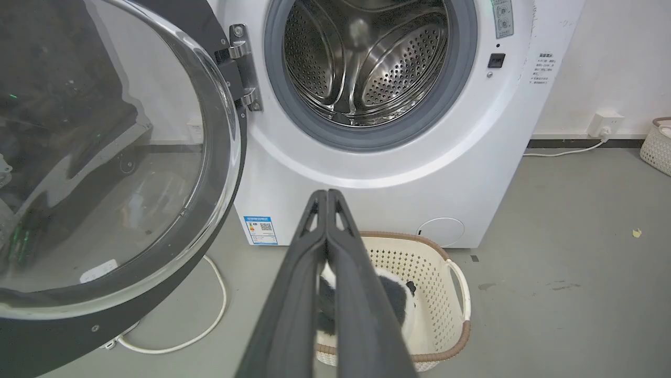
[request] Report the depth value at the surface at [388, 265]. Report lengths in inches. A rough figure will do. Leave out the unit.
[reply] 23
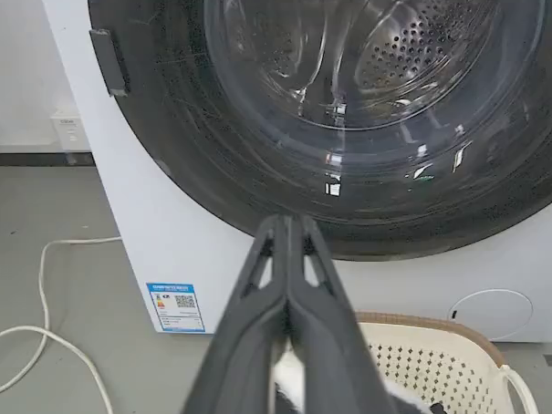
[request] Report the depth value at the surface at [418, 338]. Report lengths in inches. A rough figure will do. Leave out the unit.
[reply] 22
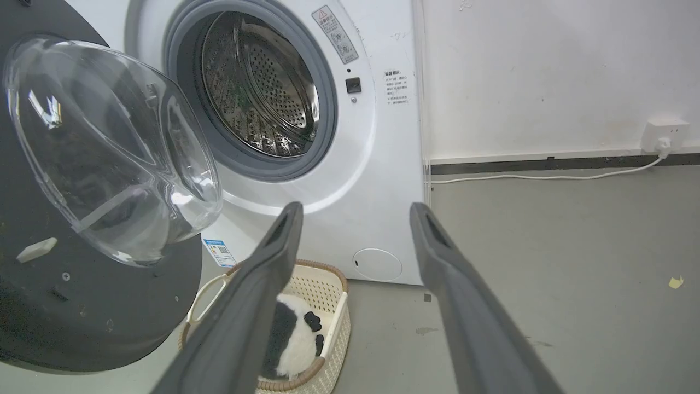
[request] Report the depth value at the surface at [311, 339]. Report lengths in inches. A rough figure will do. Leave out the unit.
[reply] 20
